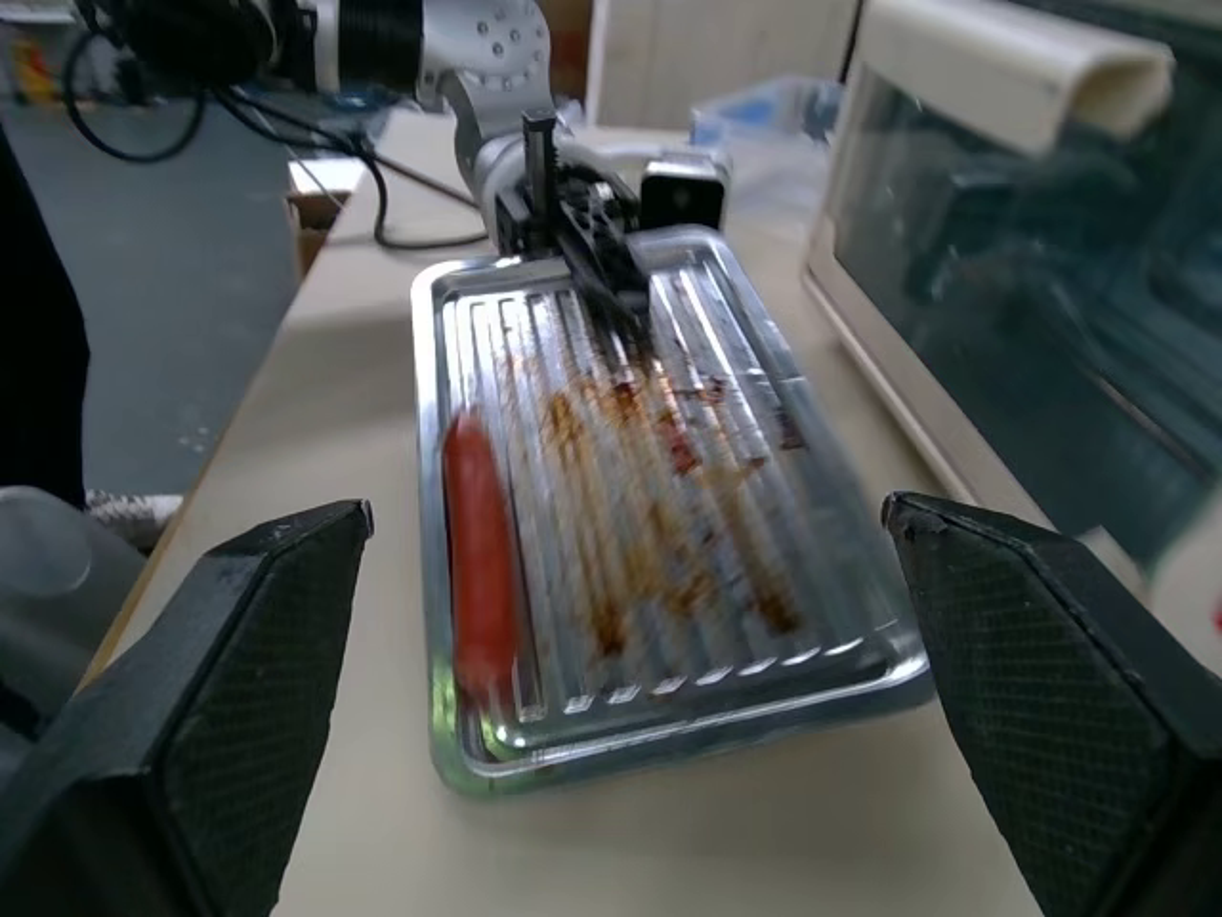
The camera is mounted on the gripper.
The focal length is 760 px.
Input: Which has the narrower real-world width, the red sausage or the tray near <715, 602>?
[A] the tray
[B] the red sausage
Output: B
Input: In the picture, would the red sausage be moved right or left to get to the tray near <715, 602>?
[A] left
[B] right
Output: B
